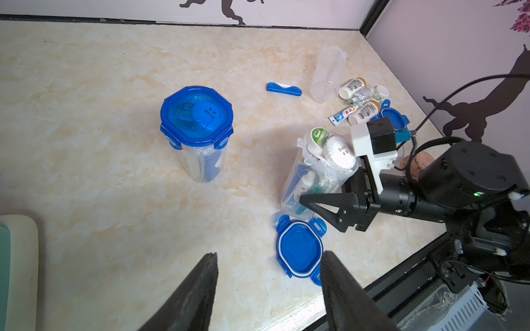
How far is it, along the gripper's heading, from the fingertips to the round white soap packet at (340, 155)?
Answer:
14.9 cm
Is the gripper to the left of the loose blue lid at (300, 248) in the image? Yes or no?
Answer:
yes
Relative to where the hand is now, is the round white soap packet at (340, 155) left or right?
Answer:
right
which way to nudge the arm for the white tube at (304, 184), left or right
Answer:
right
State the lateral offset of the green-labelled round tub at (318, 135) with respect to the gripper tips.
Answer:
right 7.1 cm
